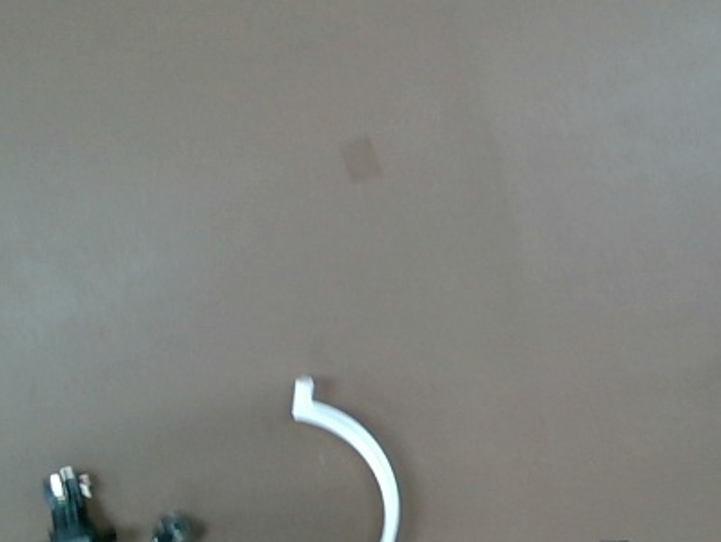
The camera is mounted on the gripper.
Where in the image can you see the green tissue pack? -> Not in frame
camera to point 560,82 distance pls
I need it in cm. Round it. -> Roughly 49 cm
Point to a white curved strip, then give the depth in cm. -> 392,513, 50 cm
